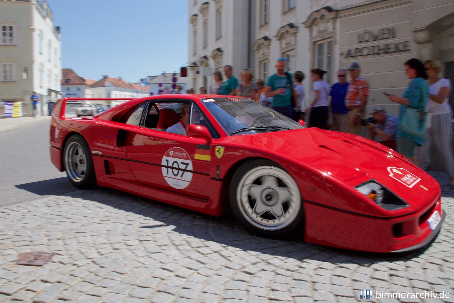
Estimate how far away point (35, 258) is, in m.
2.654
